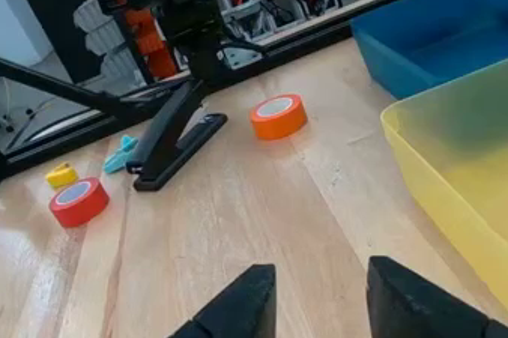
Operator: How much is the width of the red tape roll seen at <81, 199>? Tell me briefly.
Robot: Probably around 51 mm.
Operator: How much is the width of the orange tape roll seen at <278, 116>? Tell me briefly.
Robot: Probably around 52 mm.
